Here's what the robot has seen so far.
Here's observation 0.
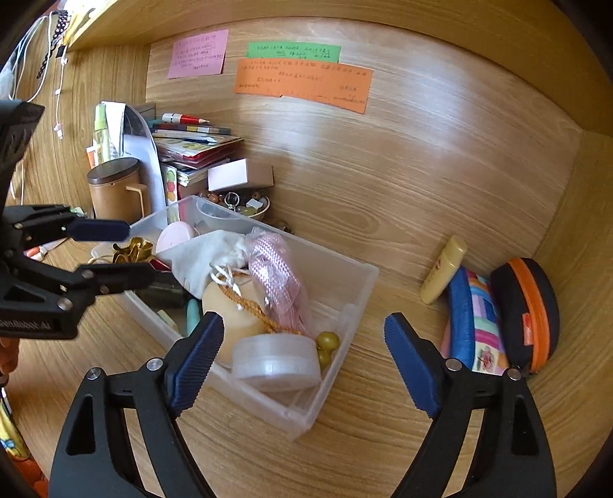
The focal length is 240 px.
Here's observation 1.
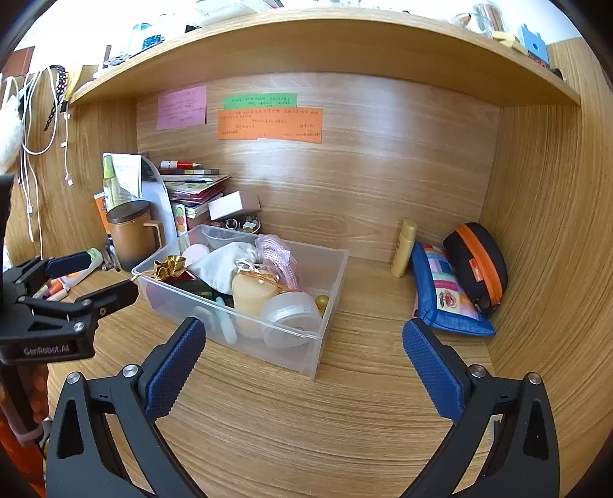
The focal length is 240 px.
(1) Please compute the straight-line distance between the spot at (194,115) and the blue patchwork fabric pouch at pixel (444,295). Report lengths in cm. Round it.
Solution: About 55 cm apart.
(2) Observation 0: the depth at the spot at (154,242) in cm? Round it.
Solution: The camera is 26 cm from the spot at (154,242).
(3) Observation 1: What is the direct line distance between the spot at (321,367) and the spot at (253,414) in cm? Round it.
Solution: The distance is about 9 cm.
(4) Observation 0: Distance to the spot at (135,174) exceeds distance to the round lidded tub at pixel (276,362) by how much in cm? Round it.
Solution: About 14 cm.
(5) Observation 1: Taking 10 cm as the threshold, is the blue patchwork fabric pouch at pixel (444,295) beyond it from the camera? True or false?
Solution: True.
